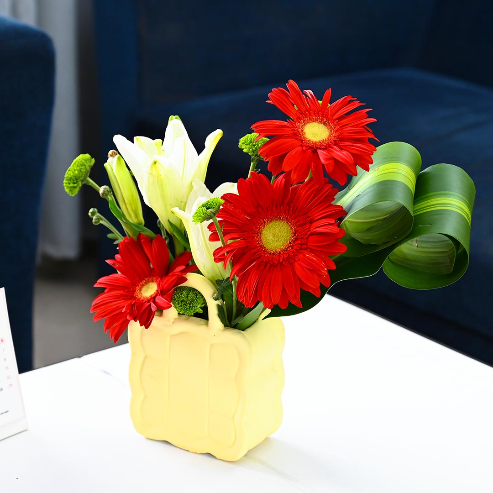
I need the width of the red gerbera daisy @ [279, 238].
A. 22cm
B. 10cm
-> B.
how far is the red gerbera daisy @ [279, 238] from the flower arrangement @ [274, 216] in real life
-> 2cm.
What depth would a depth sensor at the camera report for the red gerbera daisy @ [279, 238]?
A. 79cm
B. 37cm
C. 167cm
D. 352cm
-> A.
How much is the width of the white lily flower @ [167, 167]?
A. 5cm
B. 4cm
C. 8cm
D. 12cm
-> C.
